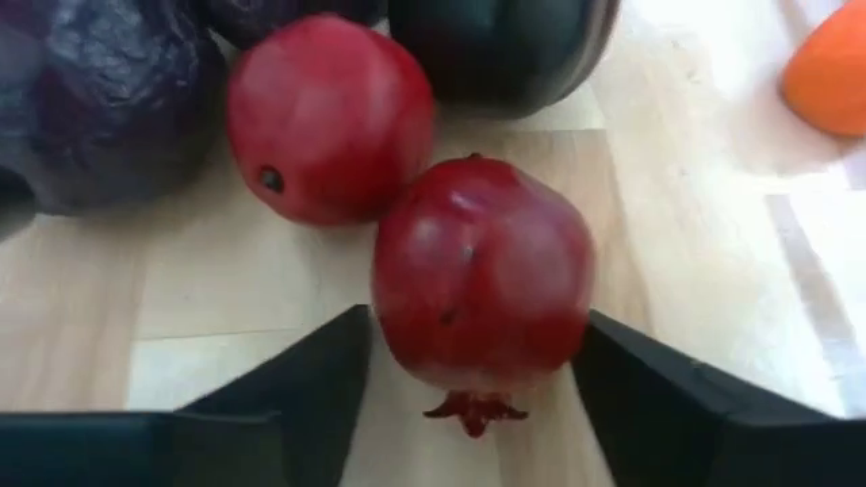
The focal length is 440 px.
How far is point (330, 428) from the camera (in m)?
0.07
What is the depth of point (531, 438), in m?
0.11
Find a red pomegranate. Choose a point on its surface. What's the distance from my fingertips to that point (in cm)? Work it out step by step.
Where the fingertips would meet: pixel (476, 324), depth ≈ 11.0 cm
Red pomegranate: pixel (485, 257), depth ≈ 7.6 cm
Ahead = object depth - fingertip depth = 7.6 - 11.0 = -3.4 cm
Right of the fingertips ≈ -0.2 cm
Down from the fingertips ≈ -1.7 cm
Distance = √(ahead² + right² + down²) = √((-3.4)² + (-0.2)² + (-1.7)²) = 3.8 cm
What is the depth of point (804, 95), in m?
0.14
